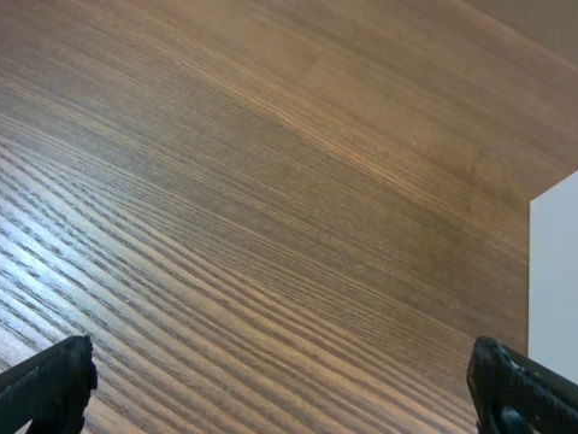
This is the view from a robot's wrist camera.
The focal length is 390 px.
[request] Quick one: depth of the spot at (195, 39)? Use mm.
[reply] 308
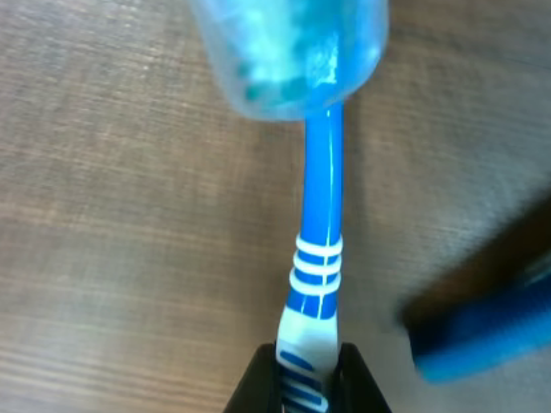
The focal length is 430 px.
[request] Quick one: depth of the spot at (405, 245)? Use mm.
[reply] 93
